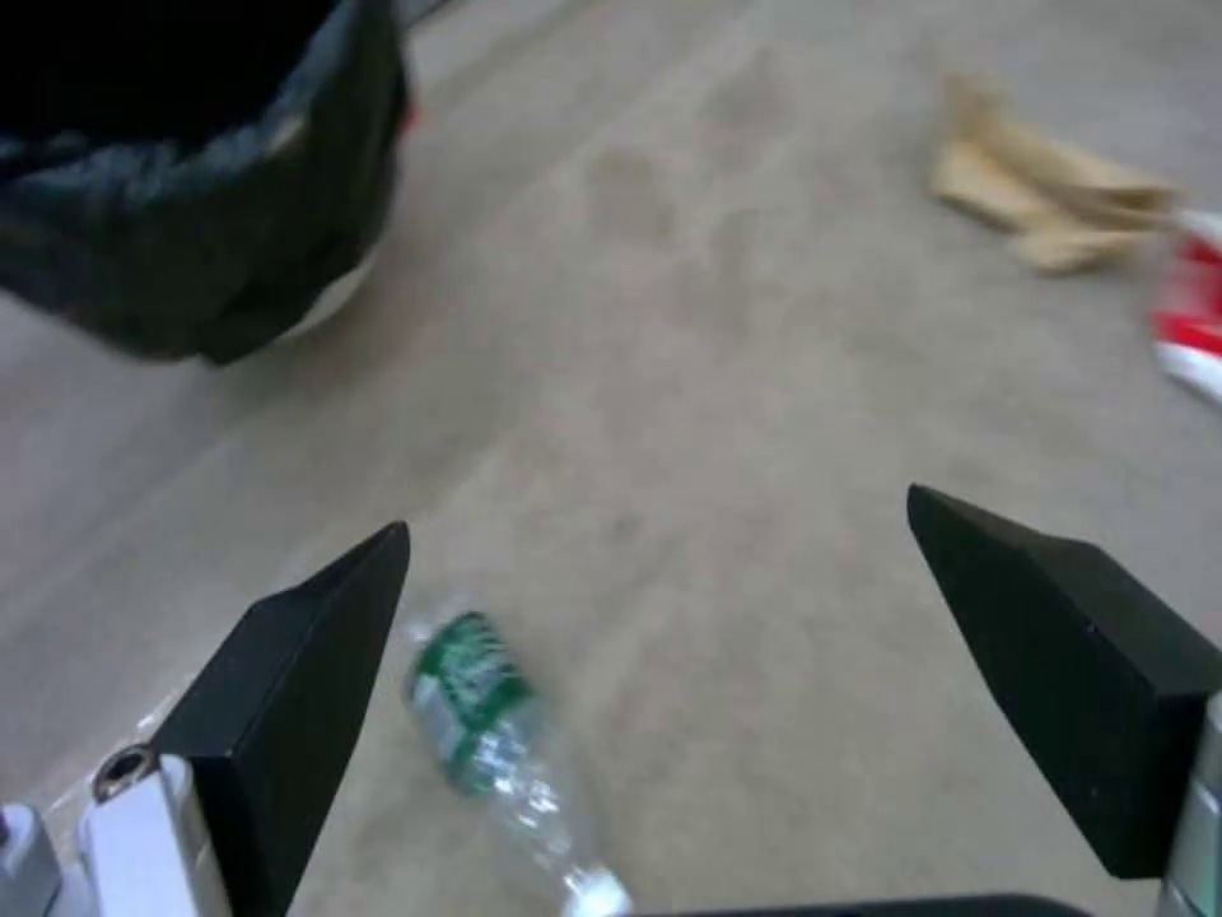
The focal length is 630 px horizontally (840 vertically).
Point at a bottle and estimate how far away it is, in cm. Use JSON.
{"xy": [494, 740], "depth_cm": 33.0}
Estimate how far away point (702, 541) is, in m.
0.432
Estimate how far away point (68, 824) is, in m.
0.374
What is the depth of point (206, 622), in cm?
43.5
